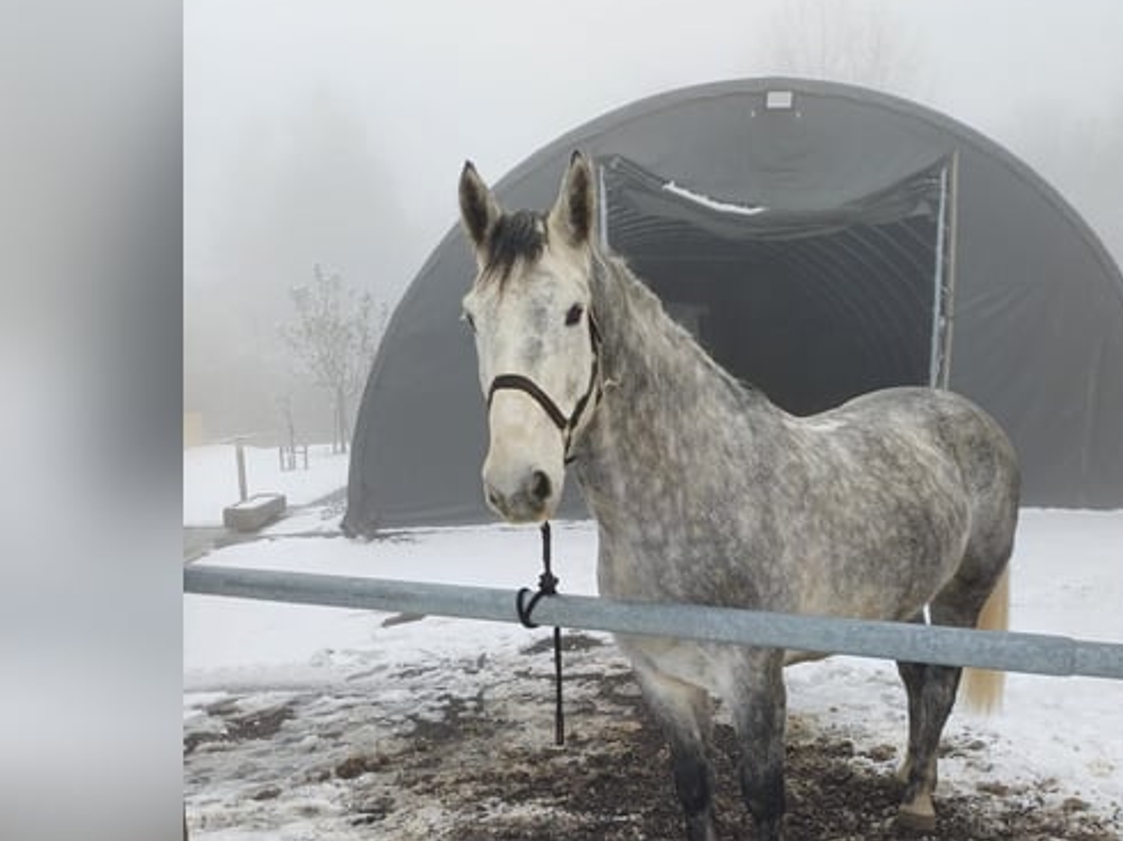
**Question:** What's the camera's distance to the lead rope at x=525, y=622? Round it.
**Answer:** The camera is separated from the lead rope at x=525, y=622 by 2.3 meters.

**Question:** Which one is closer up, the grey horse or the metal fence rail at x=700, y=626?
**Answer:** Of the metal fence rail at x=700, y=626 and the grey horse, the one nearer the lens is the metal fence rail.

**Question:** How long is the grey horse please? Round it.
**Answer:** At its longest, the grey horse measures roughly 2.2 meters.

